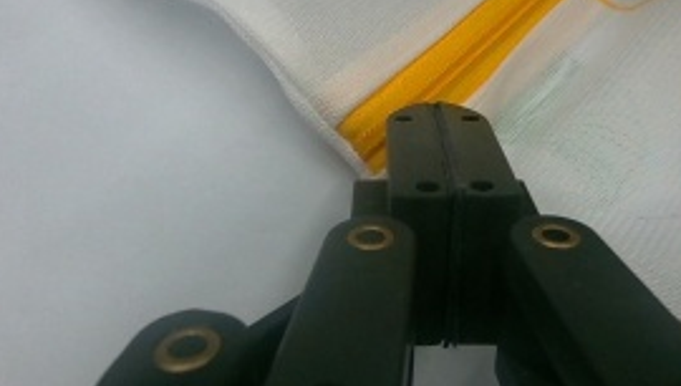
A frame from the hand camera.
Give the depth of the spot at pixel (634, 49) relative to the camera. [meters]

It's 0.110 m away.

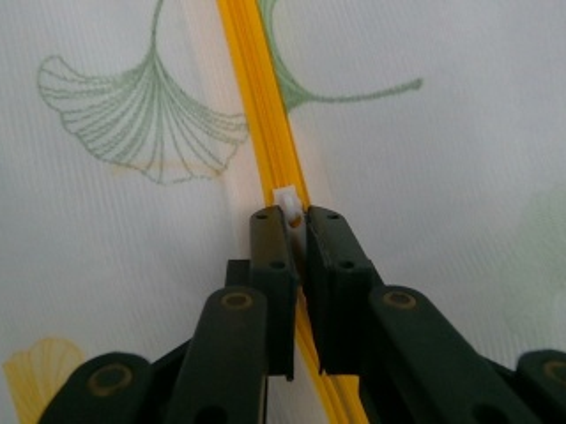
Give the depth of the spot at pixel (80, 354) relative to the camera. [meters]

It's 0.109 m away.

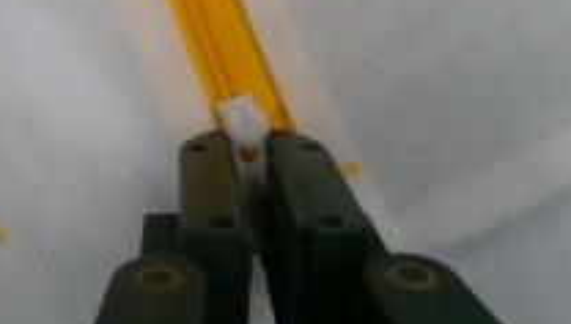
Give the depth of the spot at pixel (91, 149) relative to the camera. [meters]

It's 0.096 m away.

